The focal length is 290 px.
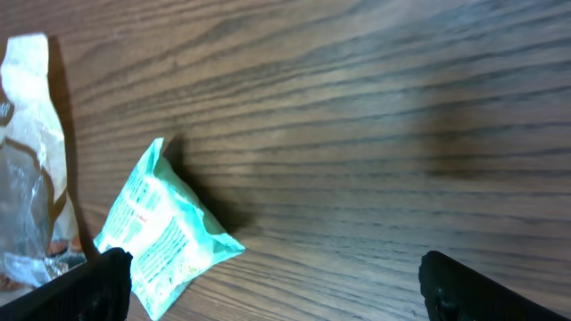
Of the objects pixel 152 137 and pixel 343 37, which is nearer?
pixel 343 37

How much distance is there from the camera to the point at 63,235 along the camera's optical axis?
0.228 m

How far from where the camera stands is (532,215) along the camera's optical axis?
110 millimetres

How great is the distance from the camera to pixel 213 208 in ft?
0.585

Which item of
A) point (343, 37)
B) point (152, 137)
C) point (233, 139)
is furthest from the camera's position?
point (152, 137)

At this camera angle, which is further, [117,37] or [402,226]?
[117,37]

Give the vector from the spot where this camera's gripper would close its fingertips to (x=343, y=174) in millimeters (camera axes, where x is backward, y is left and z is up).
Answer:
(-43, -29, 28)

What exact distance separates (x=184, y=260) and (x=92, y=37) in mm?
156

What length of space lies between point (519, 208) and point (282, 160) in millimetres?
102

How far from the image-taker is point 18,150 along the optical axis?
0.701 ft

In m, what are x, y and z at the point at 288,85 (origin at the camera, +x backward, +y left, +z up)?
(-0.139, -0.003, 0.035)

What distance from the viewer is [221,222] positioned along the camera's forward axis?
0.179 metres

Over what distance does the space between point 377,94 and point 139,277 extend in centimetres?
18.1

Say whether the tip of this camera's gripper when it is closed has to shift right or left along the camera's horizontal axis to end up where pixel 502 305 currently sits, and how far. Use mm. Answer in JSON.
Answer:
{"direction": "right", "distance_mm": 49}

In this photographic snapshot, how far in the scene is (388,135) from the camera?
0.125m

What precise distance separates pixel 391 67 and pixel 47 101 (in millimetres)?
224

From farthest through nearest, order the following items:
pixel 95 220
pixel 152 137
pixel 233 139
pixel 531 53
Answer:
1. pixel 95 220
2. pixel 152 137
3. pixel 233 139
4. pixel 531 53

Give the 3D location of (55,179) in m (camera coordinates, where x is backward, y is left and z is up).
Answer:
(-0.219, 0.174, -0.016)

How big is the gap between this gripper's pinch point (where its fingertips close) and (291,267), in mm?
75

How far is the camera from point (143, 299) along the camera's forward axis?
0.195 m

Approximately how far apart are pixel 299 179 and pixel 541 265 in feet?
0.344

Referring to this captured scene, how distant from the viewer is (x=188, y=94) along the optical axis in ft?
0.544

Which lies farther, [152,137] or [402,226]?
[152,137]

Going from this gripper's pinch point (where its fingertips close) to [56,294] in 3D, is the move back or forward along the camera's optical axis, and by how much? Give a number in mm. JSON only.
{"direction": "back", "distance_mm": 31}

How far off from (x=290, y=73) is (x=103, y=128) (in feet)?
0.492

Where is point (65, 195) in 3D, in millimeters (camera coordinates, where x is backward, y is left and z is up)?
(-231, 175, -30)

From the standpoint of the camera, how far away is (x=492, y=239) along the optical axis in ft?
0.386
